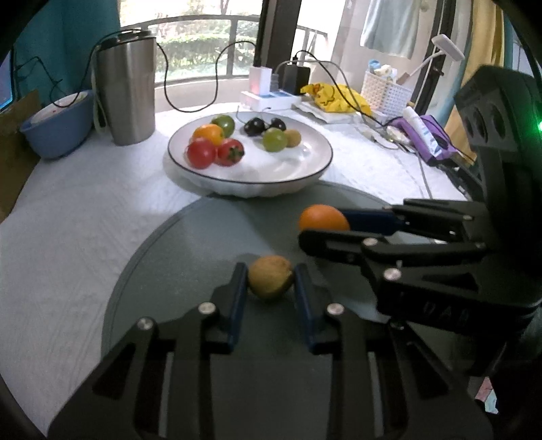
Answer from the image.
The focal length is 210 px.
Question: Can you see whether point 295,114 or point 285,122 is farther from the camera?
Answer: point 295,114

Question: Is distance camera to point 233,154 smaller than 100 millimeters? Return a boolean.
Answer: false

Question: What's the camera's distance to point 134,104? I need it in millimetres.
Answer: I'd estimate 200 millimeters.

Question: Give me the range from the camera to point 430,225. I need it in millimetres.
Answer: Maybe 111 millimeters.

Question: Estimate the camera's range to point 380,147. I need it in millimetres.
Answer: Somewhere near 321 millimeters.

Question: Say the depth of point 392,212. I need it in millimetres.
Answer: Roughly 126 millimeters from the viewpoint.

Question: So how far is point 430,225 from point 134,104? I need it in millimetres.
Answer: Around 339 millimeters, point to point.

Question: Tell me how far it is between point 392,212 and point 295,114. I need it in millimetres.
Answer: roughly 306 millimeters

